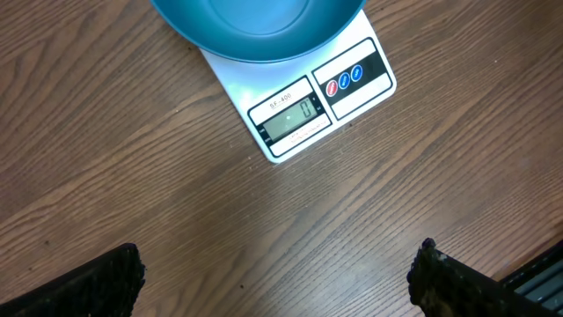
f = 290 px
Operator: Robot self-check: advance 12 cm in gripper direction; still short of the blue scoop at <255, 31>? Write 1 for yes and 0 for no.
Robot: 1
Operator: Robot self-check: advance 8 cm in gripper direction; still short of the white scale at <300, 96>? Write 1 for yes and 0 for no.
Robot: 1
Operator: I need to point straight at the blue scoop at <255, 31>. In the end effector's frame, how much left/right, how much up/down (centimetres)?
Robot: 2.4 left, 6.2 up
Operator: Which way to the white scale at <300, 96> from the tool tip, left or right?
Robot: right
